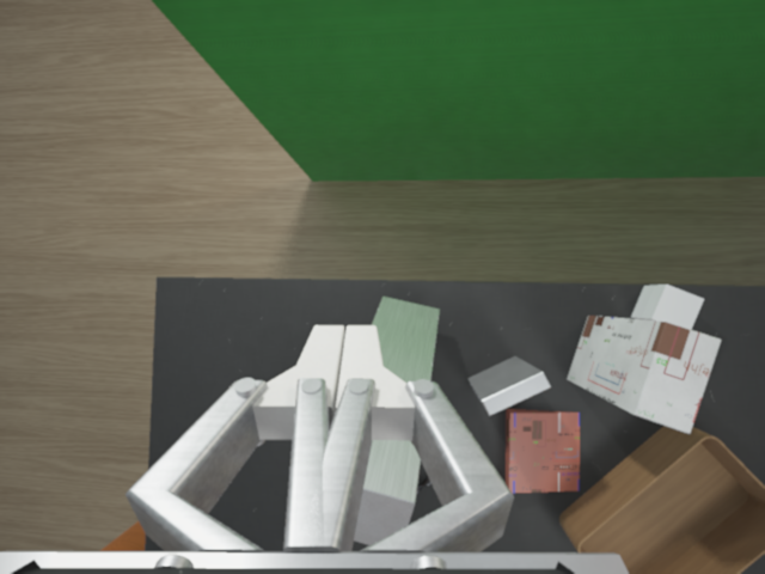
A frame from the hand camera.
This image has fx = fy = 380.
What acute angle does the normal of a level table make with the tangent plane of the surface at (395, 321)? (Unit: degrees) 30°
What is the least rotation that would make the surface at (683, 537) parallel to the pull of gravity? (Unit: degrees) 90°
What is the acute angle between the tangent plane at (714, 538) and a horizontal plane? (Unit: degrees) 89°
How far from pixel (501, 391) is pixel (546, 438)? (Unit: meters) 0.114 m
